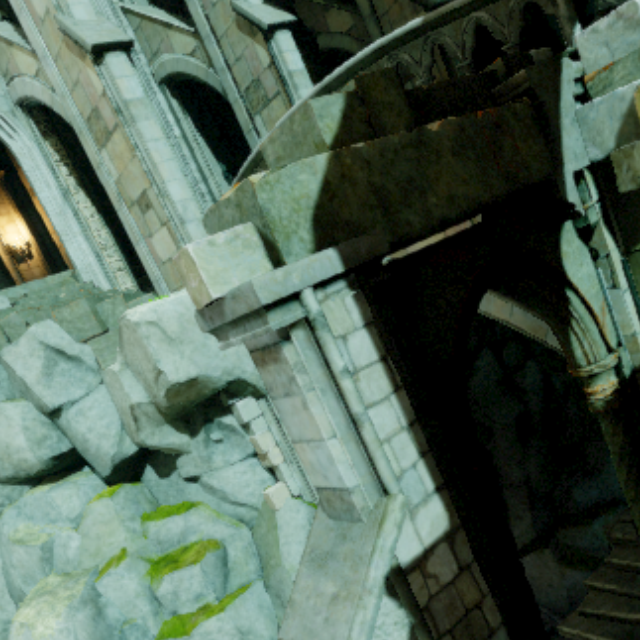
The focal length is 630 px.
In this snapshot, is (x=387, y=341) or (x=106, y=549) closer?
(x=387, y=341)

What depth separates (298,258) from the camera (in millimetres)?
4273

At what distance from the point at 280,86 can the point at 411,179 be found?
42.1ft

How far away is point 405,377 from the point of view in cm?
431

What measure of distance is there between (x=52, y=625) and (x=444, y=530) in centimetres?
1196

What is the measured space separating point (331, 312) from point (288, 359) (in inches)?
16.3

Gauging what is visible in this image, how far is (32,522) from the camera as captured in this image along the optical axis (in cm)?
1595

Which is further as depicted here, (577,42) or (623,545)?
(623,545)

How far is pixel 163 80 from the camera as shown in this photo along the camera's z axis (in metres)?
21.0

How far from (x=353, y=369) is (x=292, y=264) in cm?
76

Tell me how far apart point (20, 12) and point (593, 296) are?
48.2 feet

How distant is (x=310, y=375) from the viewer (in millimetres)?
4084

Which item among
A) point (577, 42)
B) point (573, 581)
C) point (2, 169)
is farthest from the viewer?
point (2, 169)

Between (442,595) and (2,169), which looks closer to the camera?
(442,595)

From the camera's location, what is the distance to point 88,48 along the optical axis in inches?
551

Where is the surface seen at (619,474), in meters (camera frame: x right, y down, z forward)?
(3.28, 1.68, 6.43)

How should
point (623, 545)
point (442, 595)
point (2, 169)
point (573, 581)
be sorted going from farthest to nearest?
point (2, 169) > point (573, 581) > point (623, 545) > point (442, 595)

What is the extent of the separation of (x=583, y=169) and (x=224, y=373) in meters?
9.11

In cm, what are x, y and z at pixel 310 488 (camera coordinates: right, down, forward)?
(-20, 399, 1454)

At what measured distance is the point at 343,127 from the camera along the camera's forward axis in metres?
4.71

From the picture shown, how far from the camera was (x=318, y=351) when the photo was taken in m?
4.06

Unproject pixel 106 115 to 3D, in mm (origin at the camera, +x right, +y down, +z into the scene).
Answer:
(-4371, -4106, 14886)

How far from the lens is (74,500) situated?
1583 cm
